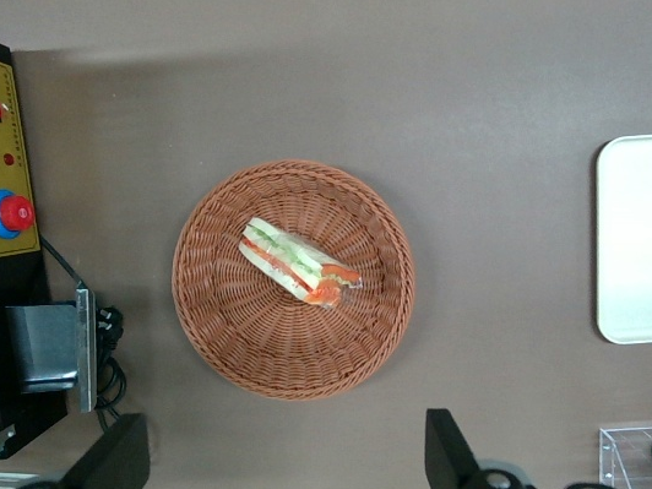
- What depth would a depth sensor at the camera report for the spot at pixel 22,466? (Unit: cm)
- Looks like 68.1 centimetres.
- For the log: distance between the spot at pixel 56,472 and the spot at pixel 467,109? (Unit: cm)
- Estimated: 74.4 centimetres.
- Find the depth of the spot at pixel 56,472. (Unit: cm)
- About 67.9 centimetres from the camera.
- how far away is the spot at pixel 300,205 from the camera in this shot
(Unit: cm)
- The camera is 60.0 centimetres from the spot at pixel 300,205.
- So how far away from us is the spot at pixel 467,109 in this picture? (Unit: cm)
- It's roughly 58.5 centimetres from the lens.
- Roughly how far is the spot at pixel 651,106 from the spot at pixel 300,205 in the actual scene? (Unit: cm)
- Somewhere around 45.1 centimetres.
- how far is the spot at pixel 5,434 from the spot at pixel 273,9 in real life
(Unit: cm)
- That's roughly 58.8 centimetres.
